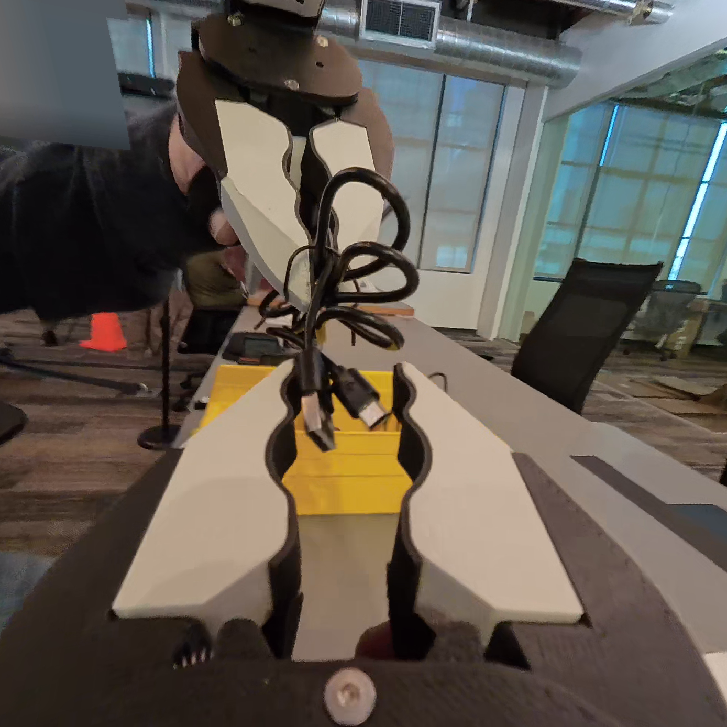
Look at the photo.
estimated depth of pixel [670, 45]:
352 cm
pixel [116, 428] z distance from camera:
205 cm
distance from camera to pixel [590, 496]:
53 cm
